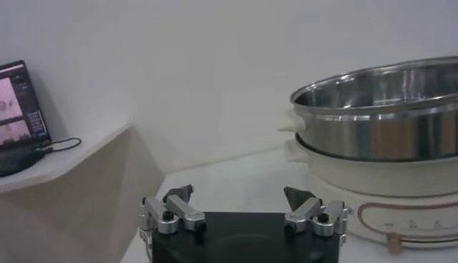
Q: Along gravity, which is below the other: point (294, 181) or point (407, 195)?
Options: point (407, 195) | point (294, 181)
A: point (294, 181)
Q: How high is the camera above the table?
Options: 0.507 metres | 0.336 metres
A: 0.336 metres
